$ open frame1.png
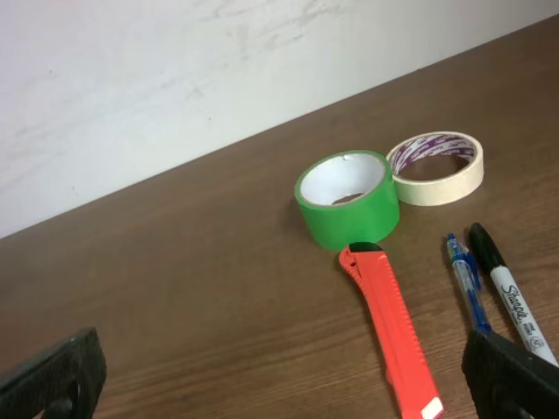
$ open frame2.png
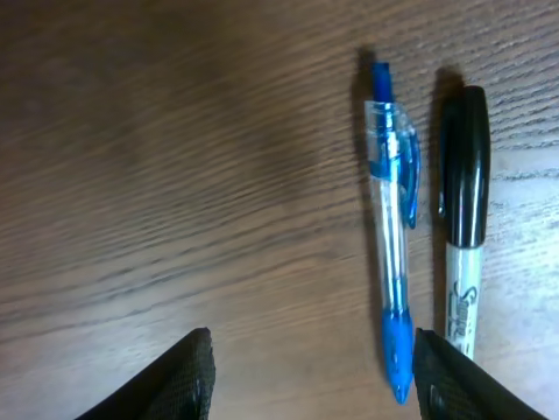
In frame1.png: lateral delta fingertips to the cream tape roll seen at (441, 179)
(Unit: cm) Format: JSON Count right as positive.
{"right_cm": 13.6}
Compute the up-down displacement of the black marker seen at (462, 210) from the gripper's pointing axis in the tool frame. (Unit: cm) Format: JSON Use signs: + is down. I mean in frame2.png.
{"down_cm": -2.1}
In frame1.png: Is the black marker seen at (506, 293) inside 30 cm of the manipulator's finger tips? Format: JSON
{"answer": true}
